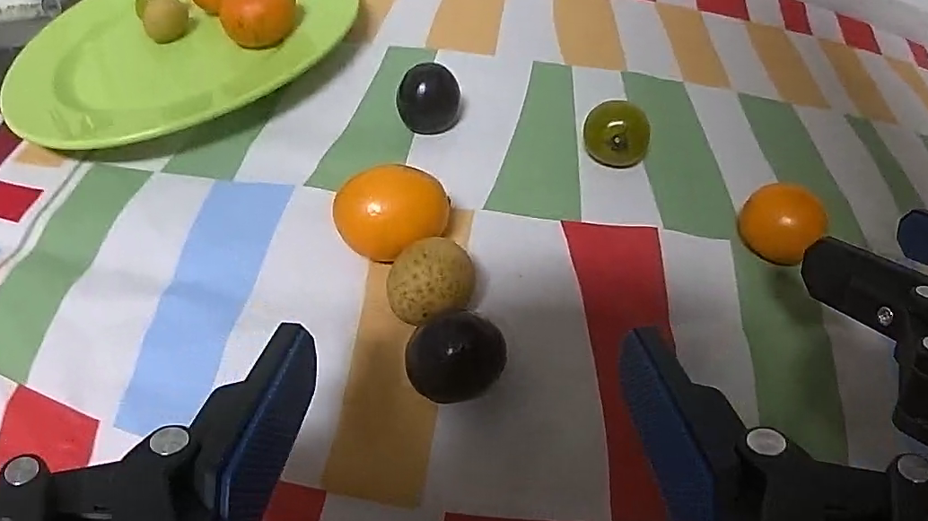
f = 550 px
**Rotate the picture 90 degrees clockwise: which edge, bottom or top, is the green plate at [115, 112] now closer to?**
Top

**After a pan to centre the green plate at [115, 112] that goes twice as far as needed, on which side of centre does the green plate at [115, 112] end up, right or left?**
Right

